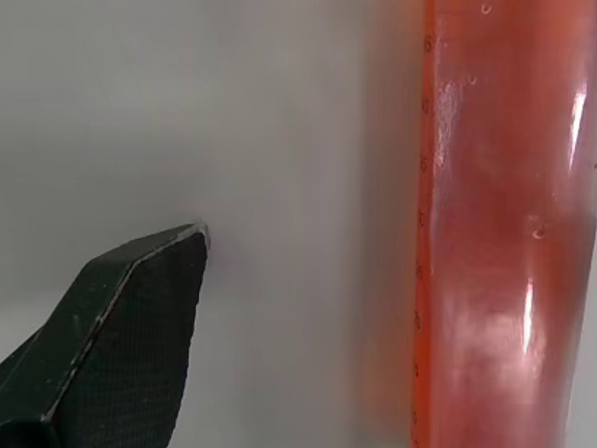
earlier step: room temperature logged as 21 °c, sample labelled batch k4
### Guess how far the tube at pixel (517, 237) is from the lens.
3.4 in

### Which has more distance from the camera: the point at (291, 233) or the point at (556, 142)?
The point at (291, 233)

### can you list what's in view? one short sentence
there's a dark gripper finger and a reddish see-through tube-like object with small markings, against a plain grey surface.

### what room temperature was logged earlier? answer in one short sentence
the room temperature was logged as 21 °c.

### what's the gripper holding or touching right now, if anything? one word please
nothing

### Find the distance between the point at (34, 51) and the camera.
3.9 in

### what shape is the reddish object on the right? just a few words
long, straight and tube-like

